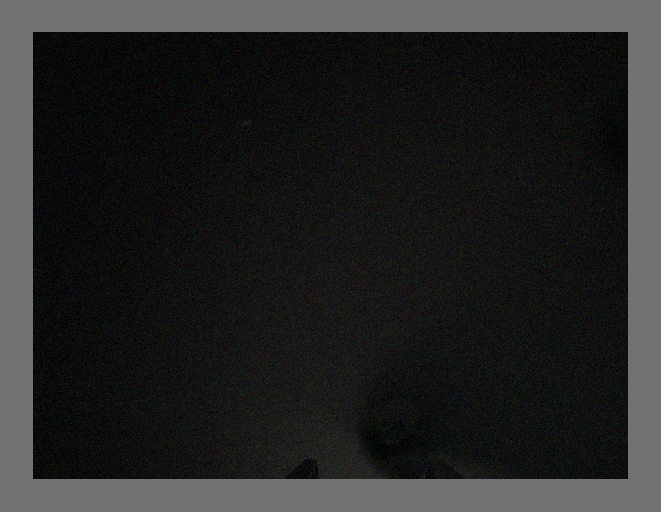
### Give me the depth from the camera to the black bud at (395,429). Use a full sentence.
The z-distance from the camera to the black bud at (395,429) is 13.0 cm.

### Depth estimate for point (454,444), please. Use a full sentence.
The estimated depth of point (454,444) from the camera is 12.3 cm.

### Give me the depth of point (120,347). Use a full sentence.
The estimated depth of point (120,347) from the camera is 16.9 cm.

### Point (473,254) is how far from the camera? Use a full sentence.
Point (473,254) lies at roughly 13.2 cm from the camera.

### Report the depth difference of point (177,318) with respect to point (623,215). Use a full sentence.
Compared with point (623,215), point (177,318) is farther from the lens by 4.3 cm.

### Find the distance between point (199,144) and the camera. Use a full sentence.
The distance from the camera to point (199,144) is 17.7 cm.

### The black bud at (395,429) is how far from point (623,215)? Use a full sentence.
Taking depth into account, point (623,215) and the black bud at (395,429) are 10.0 cm apart.

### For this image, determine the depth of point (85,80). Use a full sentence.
From the viewpoint of this photo, point (85,80) is 20.6 cm away.

